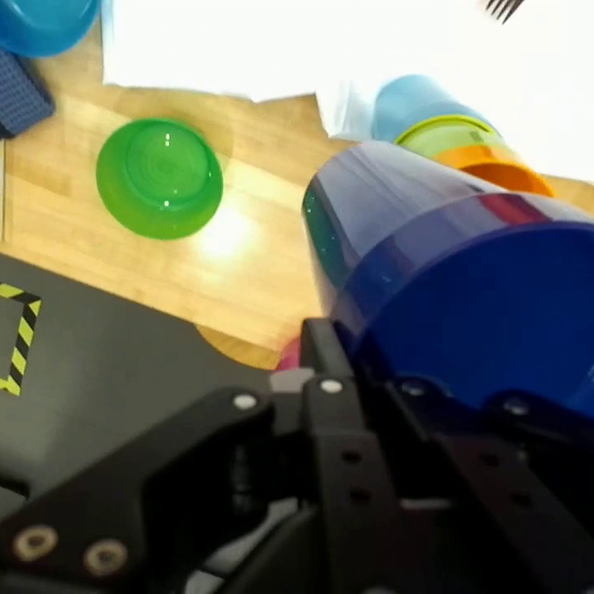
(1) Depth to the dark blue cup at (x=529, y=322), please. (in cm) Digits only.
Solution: 19
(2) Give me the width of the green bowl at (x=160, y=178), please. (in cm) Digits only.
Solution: 12
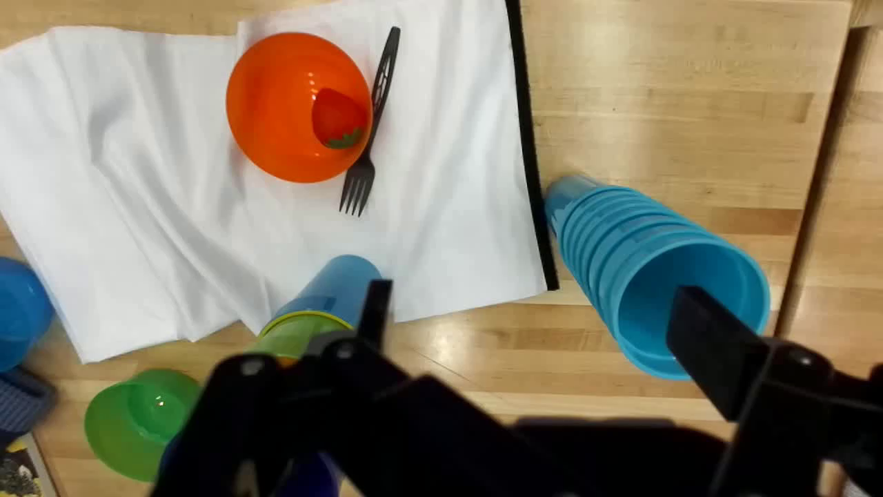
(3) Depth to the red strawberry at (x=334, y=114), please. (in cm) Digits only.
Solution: 41
